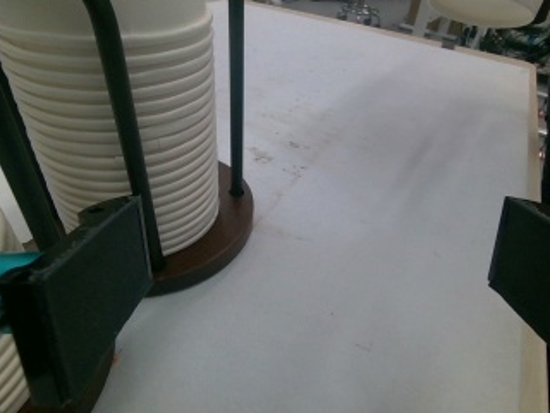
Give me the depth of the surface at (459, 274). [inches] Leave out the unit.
7.6
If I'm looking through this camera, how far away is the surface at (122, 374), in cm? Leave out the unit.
14.0
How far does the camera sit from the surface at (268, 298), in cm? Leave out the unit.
17.2
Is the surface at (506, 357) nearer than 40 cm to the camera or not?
Yes.
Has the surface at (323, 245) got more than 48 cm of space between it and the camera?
No.
